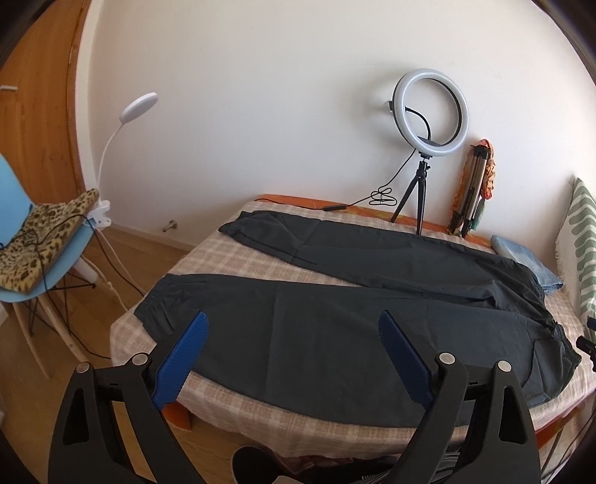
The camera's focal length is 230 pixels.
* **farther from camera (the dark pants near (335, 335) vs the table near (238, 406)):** dark pants
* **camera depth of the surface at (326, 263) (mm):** 414
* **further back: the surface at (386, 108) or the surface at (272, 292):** surface at (386, 108)
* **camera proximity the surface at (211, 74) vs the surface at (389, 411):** surface at (389, 411)
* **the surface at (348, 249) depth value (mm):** 453
